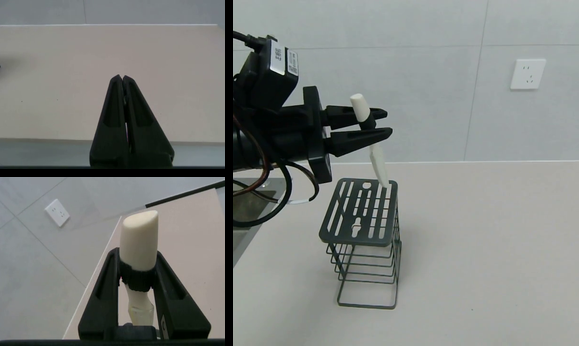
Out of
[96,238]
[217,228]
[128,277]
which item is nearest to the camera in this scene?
[128,277]

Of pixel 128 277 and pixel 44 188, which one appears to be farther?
pixel 44 188

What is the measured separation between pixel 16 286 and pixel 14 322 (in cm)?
10.7

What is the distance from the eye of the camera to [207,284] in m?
0.473

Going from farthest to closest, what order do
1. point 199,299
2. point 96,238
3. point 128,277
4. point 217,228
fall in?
point 96,238
point 217,228
point 199,299
point 128,277

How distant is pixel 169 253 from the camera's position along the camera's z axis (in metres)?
0.652

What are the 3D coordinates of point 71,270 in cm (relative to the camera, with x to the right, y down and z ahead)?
(-18.7, 4.2, 71.6)

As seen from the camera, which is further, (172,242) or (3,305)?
(172,242)

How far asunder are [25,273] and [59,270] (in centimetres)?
13.8

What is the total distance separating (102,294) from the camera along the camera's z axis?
7.8 centimetres

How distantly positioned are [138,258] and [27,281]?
0.553 metres

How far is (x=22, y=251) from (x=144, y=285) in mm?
562

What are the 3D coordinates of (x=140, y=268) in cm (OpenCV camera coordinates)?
(1.6, 0.4, 8.7)

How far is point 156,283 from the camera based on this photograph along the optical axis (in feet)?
0.291

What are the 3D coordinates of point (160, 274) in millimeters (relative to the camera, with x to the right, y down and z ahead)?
(28, 8, 88)

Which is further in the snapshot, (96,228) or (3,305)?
(96,228)

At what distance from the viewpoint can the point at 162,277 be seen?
87 millimetres

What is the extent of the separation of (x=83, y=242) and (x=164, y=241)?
41.8 cm

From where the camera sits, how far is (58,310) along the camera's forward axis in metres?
0.615

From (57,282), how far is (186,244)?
1.852ft

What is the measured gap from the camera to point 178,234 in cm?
70.5

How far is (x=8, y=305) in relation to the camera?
0.480m

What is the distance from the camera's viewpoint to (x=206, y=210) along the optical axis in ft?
2.499
